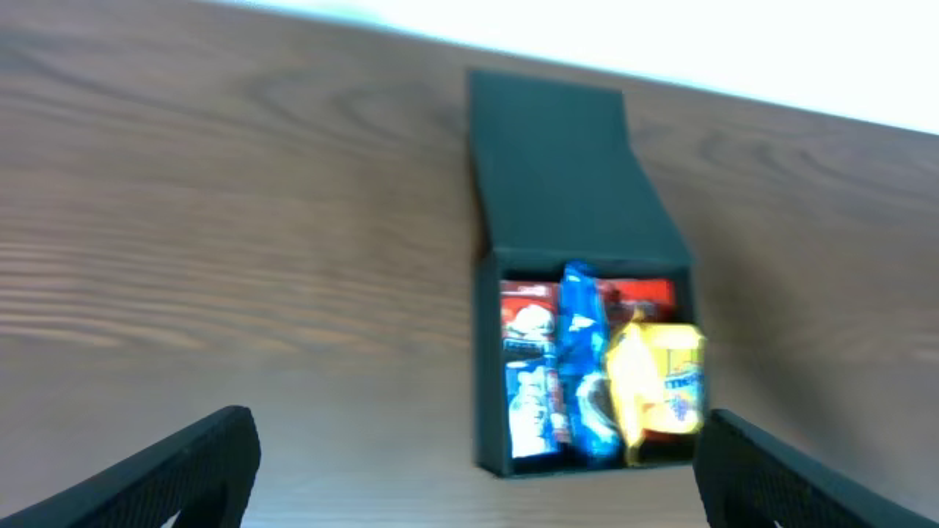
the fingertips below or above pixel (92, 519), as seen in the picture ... above
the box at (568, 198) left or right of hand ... right
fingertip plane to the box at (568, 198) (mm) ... 381
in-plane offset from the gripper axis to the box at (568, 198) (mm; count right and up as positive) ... [93, -76]
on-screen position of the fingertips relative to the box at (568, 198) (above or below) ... below
